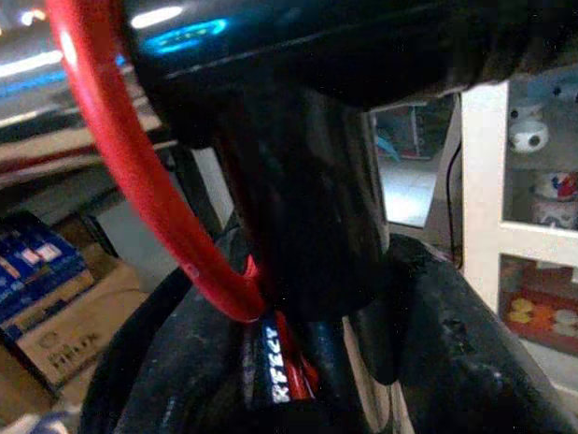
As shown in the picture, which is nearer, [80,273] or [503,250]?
[503,250]

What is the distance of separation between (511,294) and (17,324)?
1165 mm

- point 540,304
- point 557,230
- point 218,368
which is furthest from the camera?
point 540,304

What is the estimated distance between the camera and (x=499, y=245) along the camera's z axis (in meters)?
0.62

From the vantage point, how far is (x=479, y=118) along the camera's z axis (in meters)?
0.53

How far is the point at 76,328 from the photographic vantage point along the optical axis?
104.8cm

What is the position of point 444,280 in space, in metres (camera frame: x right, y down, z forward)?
(0.029, 0.012, 0.069)

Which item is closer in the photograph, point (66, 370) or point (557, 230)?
point (557, 230)

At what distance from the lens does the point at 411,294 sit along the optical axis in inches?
2.73

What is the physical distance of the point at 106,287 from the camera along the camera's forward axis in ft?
3.57

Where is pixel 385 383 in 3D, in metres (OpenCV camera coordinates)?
(0.018, 0.032, 0.072)

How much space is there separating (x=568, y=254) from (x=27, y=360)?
1.24 meters

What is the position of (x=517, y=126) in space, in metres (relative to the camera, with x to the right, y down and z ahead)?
(0.348, -0.137, 0.568)

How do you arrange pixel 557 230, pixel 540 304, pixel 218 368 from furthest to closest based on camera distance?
1. pixel 540 304
2. pixel 557 230
3. pixel 218 368

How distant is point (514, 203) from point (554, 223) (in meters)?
0.14

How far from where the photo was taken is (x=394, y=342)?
0.07 meters

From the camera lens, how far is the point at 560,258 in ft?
1.87

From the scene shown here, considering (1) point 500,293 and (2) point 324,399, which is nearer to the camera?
(2) point 324,399

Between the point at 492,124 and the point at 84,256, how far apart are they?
1.20 metres

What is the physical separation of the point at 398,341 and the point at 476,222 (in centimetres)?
62.1

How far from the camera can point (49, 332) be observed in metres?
1.01

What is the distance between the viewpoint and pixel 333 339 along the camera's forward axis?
0.215 ft
